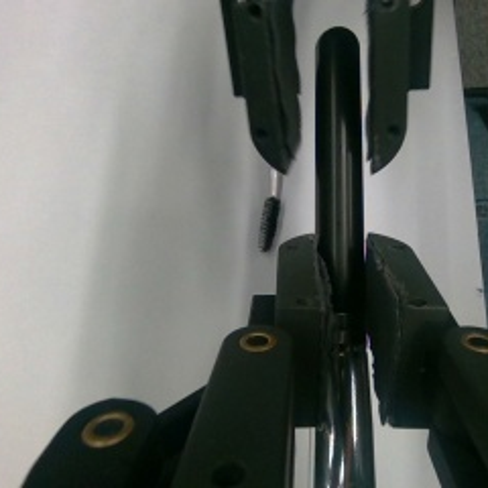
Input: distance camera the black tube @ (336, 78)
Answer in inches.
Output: About 3.9 in.
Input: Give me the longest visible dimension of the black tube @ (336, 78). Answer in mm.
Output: Best guess, 63 mm.
